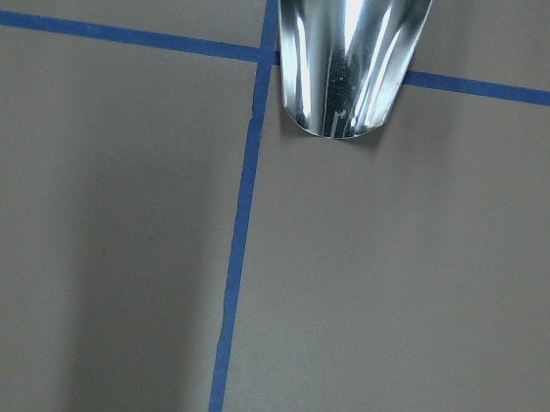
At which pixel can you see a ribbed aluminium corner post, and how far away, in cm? no ribbed aluminium corner post in this image
Give me the direct distance from point 28,37 to point 83,379. I need it in cm. Leave out the unit. 24.5
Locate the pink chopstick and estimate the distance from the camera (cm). can't see any pink chopstick
How far is point 500,376 from where the picture was taken (cm)? Leave out the unit. 32.7
What's the depth to the metal scoop (cm)? Leave out the unit. 29.4
